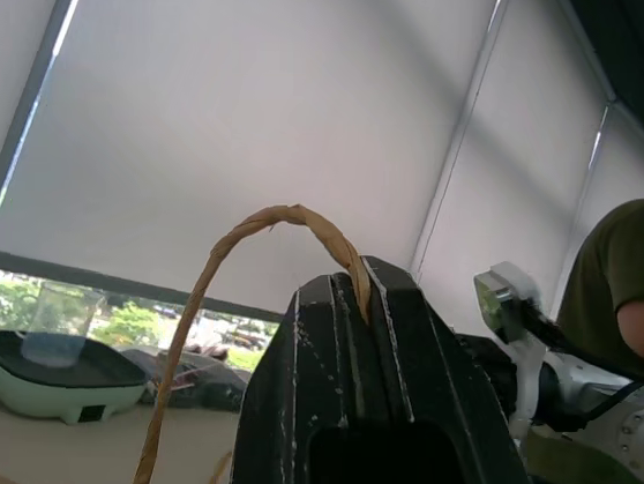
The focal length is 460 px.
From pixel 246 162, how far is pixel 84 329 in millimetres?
550

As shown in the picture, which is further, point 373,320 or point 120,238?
point 120,238

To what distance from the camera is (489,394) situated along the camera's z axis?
61 millimetres

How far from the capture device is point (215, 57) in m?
0.94

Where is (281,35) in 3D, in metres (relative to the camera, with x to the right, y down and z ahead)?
(-0.093, -0.472, 1.036)

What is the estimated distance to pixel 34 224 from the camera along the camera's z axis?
0.76 metres

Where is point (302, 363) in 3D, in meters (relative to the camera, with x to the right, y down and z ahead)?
(-0.003, 0.017, 0.063)

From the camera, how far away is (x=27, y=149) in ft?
2.41

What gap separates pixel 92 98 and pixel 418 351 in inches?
34.77

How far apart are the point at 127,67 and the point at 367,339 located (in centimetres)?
90.6

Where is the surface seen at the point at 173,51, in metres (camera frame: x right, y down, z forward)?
(-0.289, -0.373, 0.880)

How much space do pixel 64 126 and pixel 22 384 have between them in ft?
1.58

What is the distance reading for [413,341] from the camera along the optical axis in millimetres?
66

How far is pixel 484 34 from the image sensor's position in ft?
5.17

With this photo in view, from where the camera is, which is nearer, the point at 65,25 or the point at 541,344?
the point at 541,344

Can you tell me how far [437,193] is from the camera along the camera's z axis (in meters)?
1.56

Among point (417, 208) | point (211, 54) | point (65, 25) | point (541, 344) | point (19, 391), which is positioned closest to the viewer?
point (541, 344)

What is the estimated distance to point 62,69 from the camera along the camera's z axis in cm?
75.5

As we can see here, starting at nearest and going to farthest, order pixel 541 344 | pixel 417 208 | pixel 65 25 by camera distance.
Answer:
pixel 541 344 → pixel 65 25 → pixel 417 208

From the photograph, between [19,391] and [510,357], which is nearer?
[510,357]

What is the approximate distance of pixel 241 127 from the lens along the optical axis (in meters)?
1.01

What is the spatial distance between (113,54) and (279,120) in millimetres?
389

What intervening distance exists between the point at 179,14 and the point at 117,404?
28.60 inches
